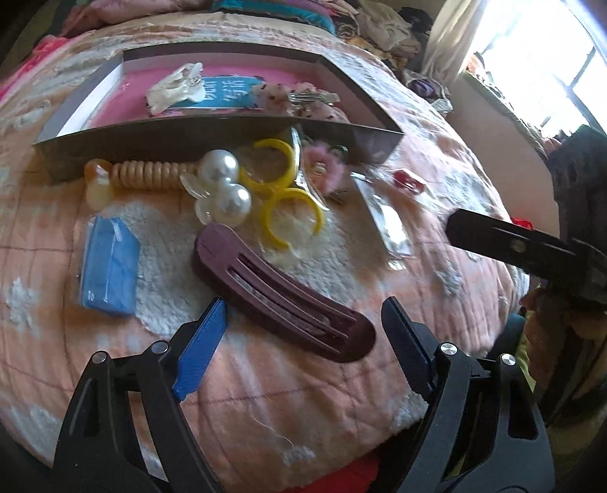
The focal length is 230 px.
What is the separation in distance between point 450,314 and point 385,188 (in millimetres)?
117

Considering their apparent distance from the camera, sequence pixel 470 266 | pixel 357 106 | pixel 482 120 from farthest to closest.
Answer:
pixel 482 120 → pixel 357 106 → pixel 470 266

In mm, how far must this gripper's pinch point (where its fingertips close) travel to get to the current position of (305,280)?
13

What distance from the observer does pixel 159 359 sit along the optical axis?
63 mm

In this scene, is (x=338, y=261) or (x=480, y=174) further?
(x=480, y=174)

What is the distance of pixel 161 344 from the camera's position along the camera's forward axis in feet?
0.231

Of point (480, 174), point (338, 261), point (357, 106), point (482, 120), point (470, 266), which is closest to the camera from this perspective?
point (338, 261)

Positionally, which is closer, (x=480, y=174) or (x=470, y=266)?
(x=470, y=266)

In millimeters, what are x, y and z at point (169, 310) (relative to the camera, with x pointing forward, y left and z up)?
(99, 67, -34)

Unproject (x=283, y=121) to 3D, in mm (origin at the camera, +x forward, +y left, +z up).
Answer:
(135, 12, 77)

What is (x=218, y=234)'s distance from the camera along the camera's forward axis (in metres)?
0.110

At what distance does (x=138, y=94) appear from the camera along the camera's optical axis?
0.544ft

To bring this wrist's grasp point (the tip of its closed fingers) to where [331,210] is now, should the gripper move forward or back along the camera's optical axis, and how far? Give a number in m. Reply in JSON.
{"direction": "forward", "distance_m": 0.035}

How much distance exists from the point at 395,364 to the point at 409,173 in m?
0.150

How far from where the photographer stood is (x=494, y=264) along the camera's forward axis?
8.70 inches

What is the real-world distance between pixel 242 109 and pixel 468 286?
27.0cm

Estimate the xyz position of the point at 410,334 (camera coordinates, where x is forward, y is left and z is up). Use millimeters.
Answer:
(79, -42, -36)

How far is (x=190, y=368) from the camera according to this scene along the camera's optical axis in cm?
7.0

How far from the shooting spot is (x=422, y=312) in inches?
5.83

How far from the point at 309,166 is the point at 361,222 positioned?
58 mm

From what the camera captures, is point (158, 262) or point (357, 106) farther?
point (357, 106)

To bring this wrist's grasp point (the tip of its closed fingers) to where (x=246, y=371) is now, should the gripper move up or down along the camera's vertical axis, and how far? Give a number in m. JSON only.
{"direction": "down", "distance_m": 0.028}

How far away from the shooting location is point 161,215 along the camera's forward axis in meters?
0.120

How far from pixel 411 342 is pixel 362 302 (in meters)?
0.063

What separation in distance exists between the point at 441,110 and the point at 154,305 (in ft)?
5.355

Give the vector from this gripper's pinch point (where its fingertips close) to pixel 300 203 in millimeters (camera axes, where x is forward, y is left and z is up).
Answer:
(28, 1, 61)

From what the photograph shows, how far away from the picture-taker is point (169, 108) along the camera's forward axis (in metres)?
0.157
